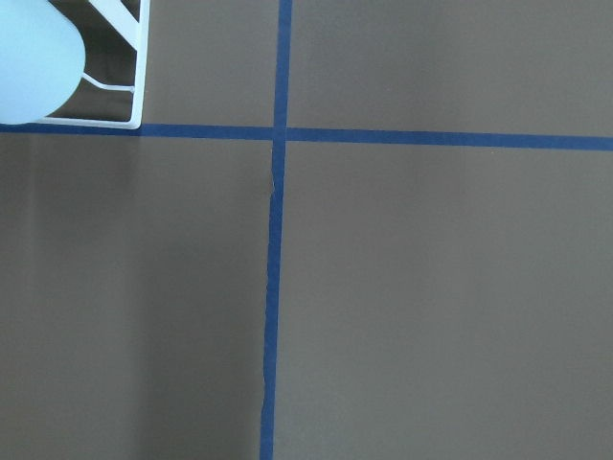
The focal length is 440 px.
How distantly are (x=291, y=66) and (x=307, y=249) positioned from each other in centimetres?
13.8

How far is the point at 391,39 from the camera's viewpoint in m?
0.33

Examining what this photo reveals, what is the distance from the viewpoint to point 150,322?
0.33 meters

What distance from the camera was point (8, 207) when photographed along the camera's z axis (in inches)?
13.24

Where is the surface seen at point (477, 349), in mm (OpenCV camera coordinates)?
(124, 88, 323)

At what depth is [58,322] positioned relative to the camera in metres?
0.33

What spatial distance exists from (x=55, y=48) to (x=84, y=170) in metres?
0.12

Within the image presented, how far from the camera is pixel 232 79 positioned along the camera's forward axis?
33.3 centimetres

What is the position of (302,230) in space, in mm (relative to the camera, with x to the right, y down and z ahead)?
(-4, 1, 329)

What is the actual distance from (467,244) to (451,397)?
0.11 metres

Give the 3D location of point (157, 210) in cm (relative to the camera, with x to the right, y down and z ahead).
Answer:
(-11.3, -1.4, 33.3)

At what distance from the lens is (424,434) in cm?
32.3

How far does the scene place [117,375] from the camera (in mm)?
331

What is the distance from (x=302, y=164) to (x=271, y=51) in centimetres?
8.8

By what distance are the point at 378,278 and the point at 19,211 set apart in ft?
0.91

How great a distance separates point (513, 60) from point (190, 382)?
0.34 meters

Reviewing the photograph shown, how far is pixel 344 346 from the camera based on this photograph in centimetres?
32.6

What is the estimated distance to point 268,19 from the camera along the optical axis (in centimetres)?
33.4
